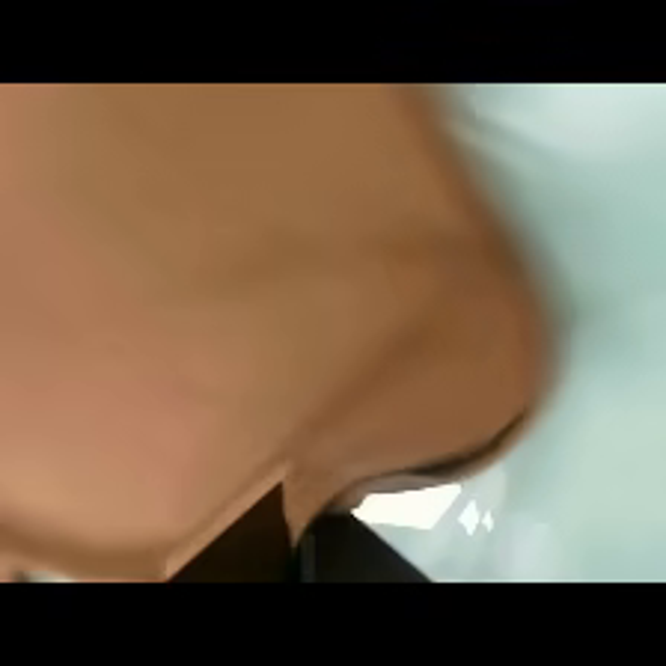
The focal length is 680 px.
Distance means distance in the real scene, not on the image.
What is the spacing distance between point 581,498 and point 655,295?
64mm

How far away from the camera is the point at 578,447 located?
170 millimetres

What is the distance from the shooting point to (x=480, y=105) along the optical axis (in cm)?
13.4

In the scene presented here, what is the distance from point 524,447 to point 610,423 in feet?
0.084

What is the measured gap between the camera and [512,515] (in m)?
0.195

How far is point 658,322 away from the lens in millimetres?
139

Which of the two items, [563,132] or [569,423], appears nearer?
[563,132]

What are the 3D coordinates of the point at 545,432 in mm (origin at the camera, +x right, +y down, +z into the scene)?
(65, 16, 174)

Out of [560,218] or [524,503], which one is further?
[524,503]

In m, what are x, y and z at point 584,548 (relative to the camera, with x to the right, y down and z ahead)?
(0.080, 0.049, 0.186)

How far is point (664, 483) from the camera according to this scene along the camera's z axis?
16.0 cm

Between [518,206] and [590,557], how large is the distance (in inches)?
4.00

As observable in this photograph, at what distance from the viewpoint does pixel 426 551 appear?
223mm

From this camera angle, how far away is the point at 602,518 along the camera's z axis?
0.581ft

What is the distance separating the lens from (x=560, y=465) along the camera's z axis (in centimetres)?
17.6

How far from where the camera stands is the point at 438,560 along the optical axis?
221 mm

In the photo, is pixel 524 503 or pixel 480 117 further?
pixel 524 503

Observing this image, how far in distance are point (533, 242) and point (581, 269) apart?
0.45 inches

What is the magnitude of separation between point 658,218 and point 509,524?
0.333 ft

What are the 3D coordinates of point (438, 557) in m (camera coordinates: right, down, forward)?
(0.048, 0.061, 0.221)
